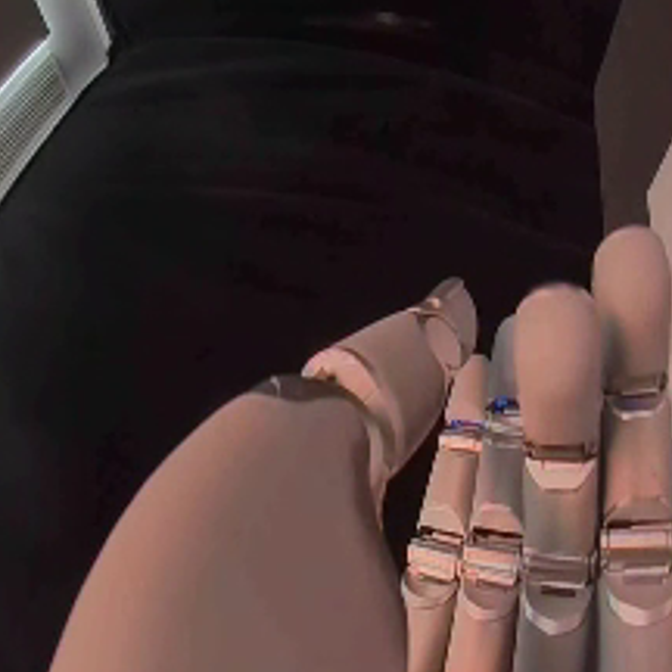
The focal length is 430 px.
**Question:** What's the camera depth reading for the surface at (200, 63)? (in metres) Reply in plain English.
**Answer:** The camera is separated from the surface at (200, 63) by 1.117 metres.

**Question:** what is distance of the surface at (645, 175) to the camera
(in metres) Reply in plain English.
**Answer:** The camera is separated from the surface at (645, 175) by 0.319 metres.

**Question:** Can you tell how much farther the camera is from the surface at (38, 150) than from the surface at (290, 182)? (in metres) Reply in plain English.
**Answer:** Measured from the camera, the surface at (38, 150) sits behind the surface at (290, 182) by 0.211 metres.

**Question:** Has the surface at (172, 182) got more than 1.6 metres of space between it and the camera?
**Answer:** no

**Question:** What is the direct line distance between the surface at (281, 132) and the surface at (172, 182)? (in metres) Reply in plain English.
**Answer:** The real-world distance between the surface at (281, 132) and the surface at (172, 182) is approximately 0.258 metres.

